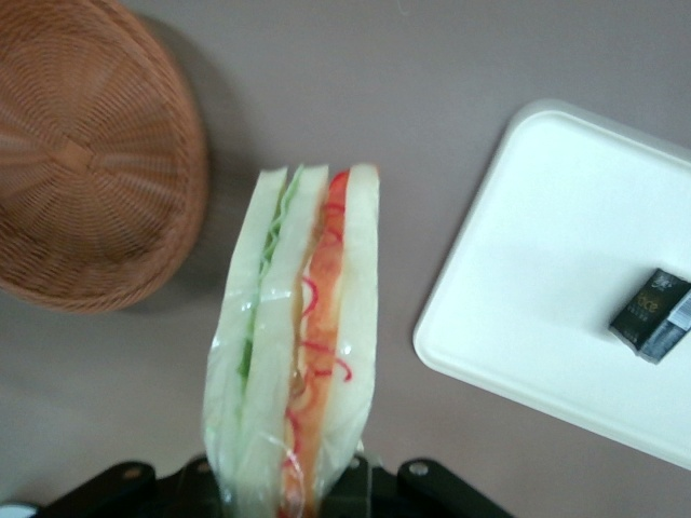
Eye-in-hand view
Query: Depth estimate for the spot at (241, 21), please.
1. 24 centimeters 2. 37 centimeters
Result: 2
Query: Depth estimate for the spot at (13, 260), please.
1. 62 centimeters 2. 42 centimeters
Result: 2
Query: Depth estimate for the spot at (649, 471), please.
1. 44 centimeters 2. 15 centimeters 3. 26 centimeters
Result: 1
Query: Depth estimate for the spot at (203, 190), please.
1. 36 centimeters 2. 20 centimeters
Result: 1
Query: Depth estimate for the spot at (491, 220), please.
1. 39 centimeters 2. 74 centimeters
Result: 1
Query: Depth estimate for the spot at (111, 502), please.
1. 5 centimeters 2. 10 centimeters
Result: 2
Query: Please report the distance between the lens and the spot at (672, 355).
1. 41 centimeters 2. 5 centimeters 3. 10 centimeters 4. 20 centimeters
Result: 1
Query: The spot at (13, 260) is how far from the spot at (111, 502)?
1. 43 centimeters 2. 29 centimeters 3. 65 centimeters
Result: 1
